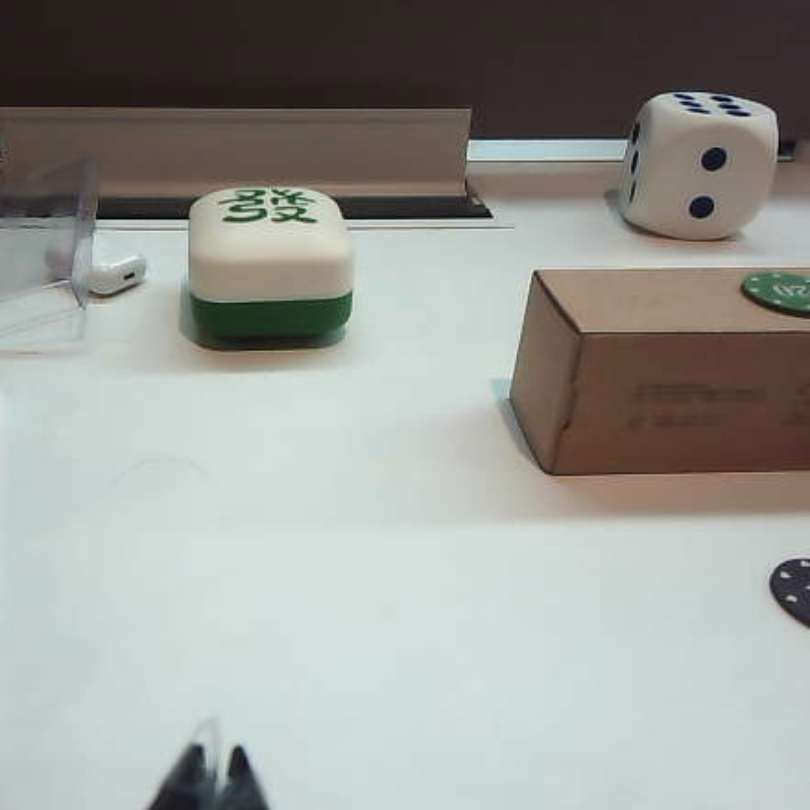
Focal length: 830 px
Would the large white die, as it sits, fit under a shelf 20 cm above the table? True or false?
True
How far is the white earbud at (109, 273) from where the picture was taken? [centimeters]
About 49.4 cm
